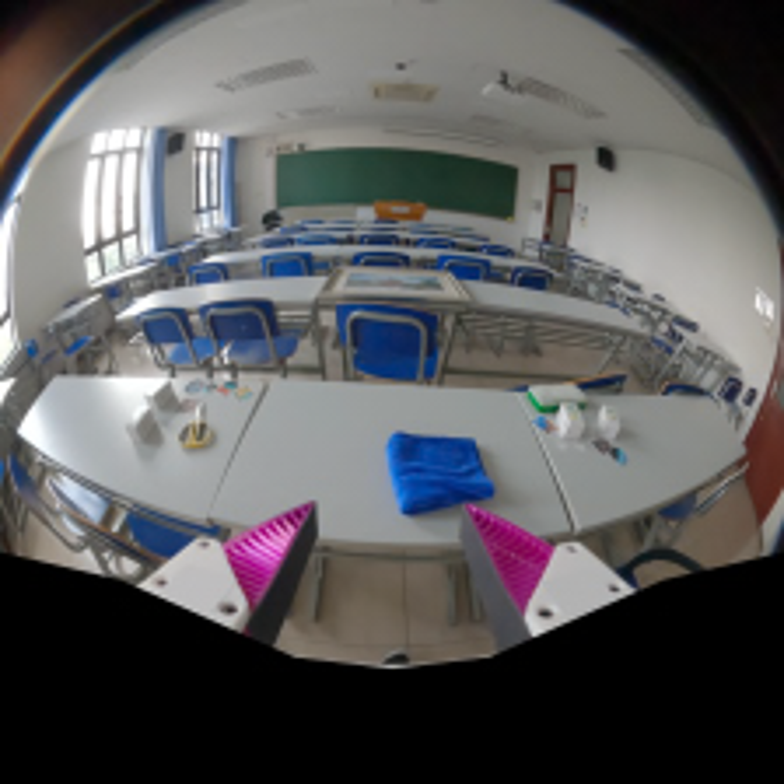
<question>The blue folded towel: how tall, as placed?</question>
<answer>39 millimeters</answer>
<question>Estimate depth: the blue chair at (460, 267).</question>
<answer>1989 millimeters</answer>
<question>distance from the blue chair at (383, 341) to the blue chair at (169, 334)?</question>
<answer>1065 millimeters</answer>
